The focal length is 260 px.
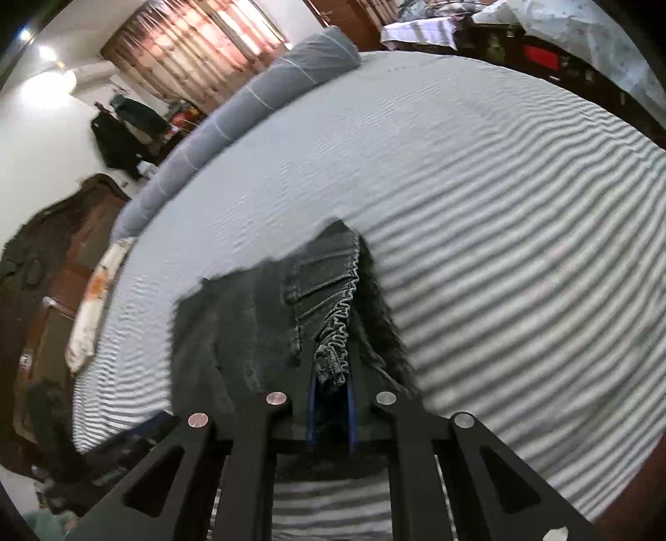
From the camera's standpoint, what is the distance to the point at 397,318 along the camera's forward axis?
0.185 m

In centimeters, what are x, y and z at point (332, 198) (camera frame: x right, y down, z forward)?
(0.2, -10.3, 30.2)

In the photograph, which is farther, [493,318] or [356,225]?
[356,225]

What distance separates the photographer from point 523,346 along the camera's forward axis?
131mm

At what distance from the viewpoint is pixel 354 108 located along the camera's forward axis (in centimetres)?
44.3

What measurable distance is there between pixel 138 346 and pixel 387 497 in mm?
505

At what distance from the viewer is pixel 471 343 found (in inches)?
5.95

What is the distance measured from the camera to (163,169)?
88.4cm

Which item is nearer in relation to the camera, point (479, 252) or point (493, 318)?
point (493, 318)

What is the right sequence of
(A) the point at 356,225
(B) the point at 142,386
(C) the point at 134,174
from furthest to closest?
(C) the point at 134,174 → (B) the point at 142,386 → (A) the point at 356,225

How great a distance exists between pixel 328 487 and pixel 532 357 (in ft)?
0.573

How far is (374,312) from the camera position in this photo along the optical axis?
0.173 meters

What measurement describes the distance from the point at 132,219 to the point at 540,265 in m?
1.421

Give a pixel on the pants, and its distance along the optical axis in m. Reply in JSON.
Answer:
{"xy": [249, 325], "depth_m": 0.234}

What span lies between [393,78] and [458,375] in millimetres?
657

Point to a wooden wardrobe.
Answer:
(54, 258)

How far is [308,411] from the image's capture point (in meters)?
0.072

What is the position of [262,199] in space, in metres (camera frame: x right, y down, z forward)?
(-0.113, -0.137, 0.397)

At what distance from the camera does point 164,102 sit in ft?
7.308
